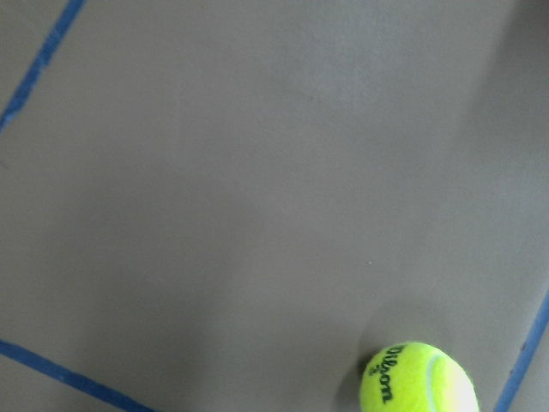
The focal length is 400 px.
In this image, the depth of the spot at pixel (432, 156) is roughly 319 mm.
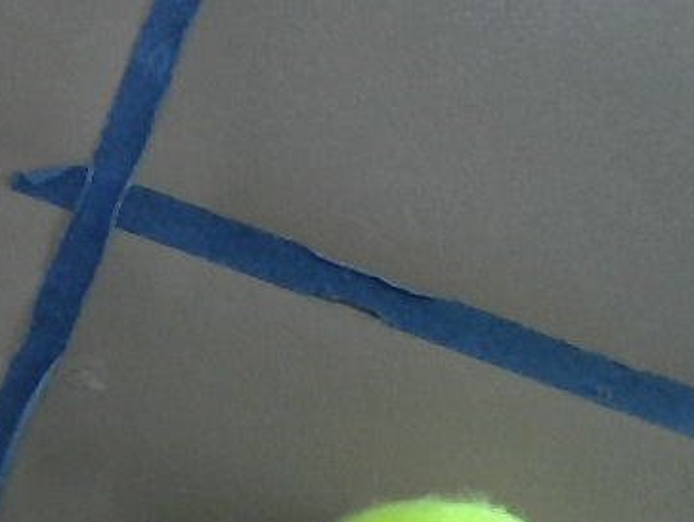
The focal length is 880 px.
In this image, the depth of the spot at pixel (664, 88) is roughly 204 mm.
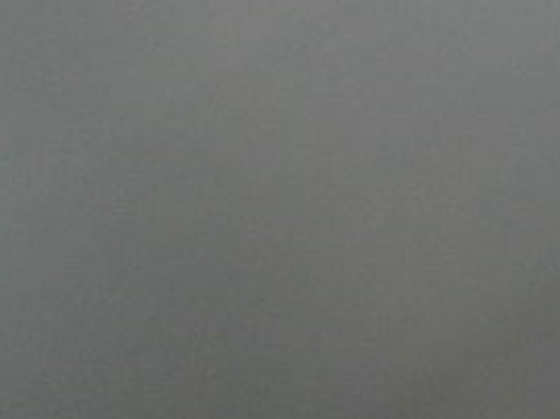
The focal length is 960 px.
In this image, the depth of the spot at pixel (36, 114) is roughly 433 mm.
